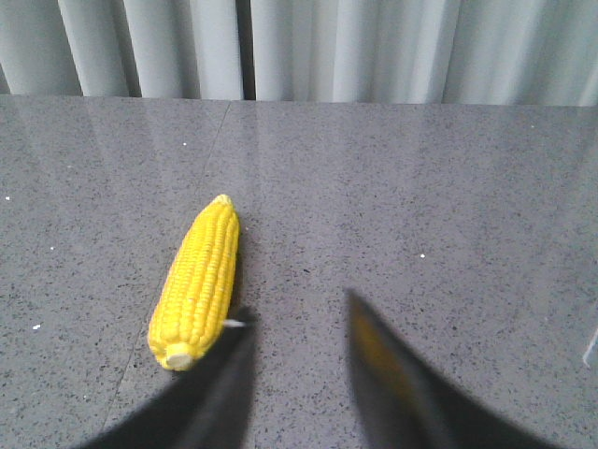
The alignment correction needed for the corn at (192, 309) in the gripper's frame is 7.2 centimeters left and 9.3 centimeters down.
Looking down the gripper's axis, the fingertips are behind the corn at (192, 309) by 16.2 centimeters.
